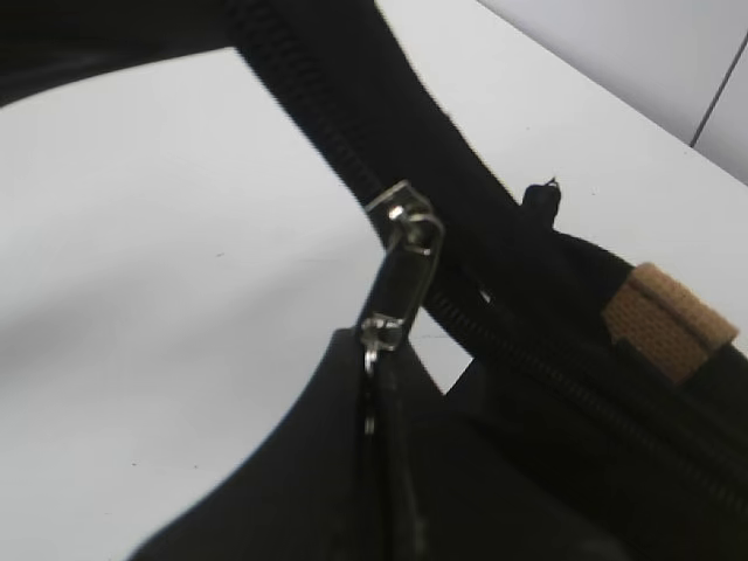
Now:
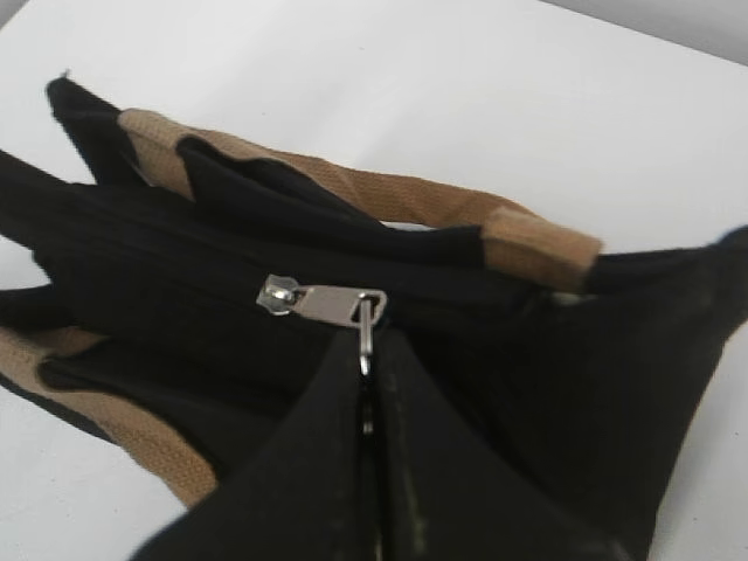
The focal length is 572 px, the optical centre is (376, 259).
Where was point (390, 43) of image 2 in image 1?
[633, 201]
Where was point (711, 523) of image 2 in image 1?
out of view
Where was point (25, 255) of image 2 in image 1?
[146, 262]
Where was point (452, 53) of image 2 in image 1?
[707, 239]
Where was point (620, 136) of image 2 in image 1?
out of view
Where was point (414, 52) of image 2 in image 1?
[660, 220]
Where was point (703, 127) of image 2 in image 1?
out of view
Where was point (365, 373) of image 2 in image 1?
on the gripper
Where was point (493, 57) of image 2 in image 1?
out of view
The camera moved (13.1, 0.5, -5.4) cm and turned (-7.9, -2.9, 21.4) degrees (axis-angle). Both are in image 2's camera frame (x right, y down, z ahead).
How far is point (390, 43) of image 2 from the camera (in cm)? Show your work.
Same point in image 1: (633, 201)
Lens distortion: small
With the camera's turn undone = (633, 201) rotated by (7.9, 2.9, -21.4) degrees = (621, 17)
Parallax in x = 621 − 390 = 231 px
Pixels from centre = 621 − 376 = 245 px
Depth = (focal length × move right − pixels from centre × move ahead) / parallax = (572 × 13.1 − 245 × (-5.4)) / 231 = (7493.2 − (-1323)) / 231 = 8816.2 / 231 = 38.2 cm
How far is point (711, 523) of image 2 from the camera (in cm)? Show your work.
Same point in image 1: out of view, so can't triangulate
Depth ≈ 23.7 cm
